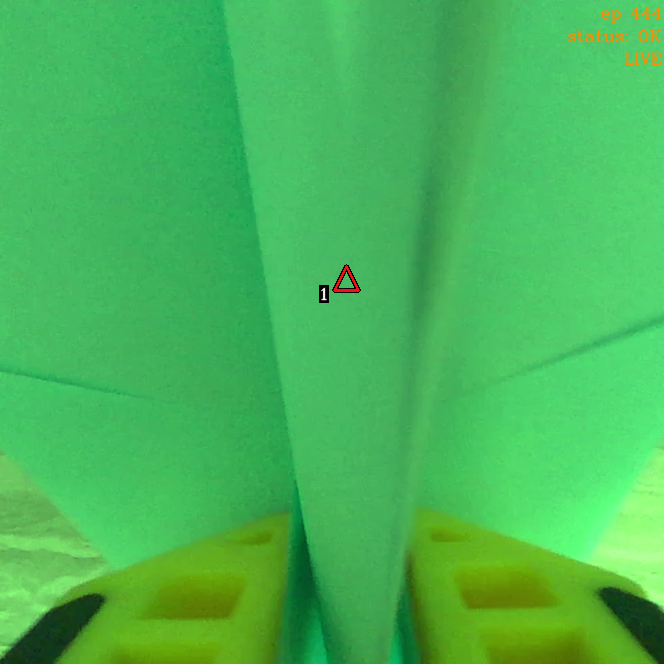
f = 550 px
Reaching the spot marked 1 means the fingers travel 0 mm left, 48 mm up and 3 mm back.
